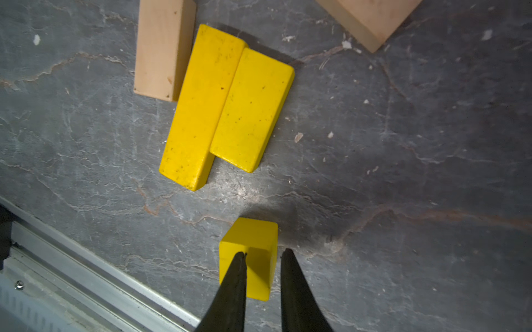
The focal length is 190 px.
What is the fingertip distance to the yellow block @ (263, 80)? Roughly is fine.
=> Distance is 4in.
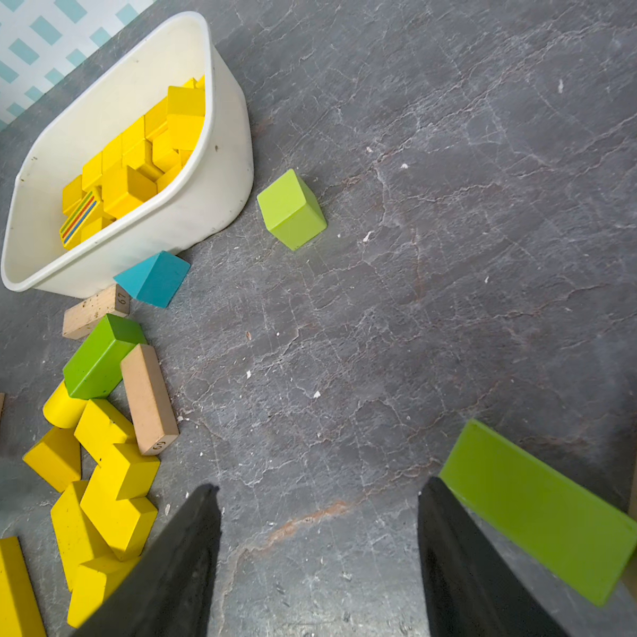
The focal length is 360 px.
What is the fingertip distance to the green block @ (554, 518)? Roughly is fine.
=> Distance is 4in.
